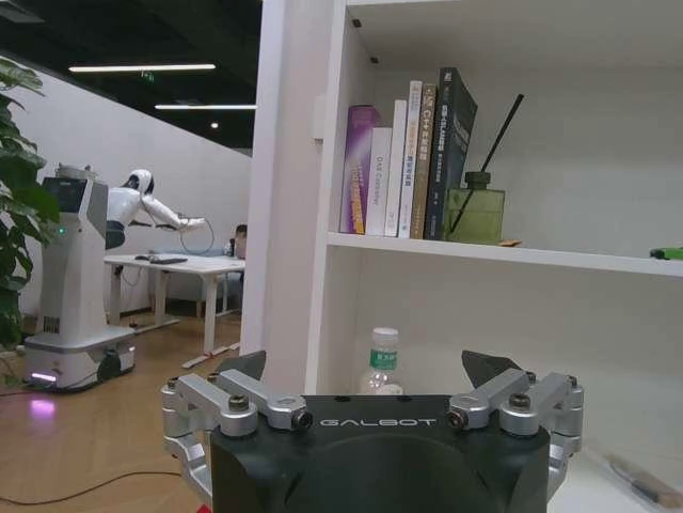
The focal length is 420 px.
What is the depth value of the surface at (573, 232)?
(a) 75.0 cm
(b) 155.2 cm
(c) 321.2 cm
a

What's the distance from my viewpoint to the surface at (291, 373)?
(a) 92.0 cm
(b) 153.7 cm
a

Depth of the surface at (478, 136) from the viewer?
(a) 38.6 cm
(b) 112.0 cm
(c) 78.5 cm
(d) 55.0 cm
c

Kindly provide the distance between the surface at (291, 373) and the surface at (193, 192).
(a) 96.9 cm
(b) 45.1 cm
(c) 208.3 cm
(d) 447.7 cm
d

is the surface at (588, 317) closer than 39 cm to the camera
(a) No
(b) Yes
a

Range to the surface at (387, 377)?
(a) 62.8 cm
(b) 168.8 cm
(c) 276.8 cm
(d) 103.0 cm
a

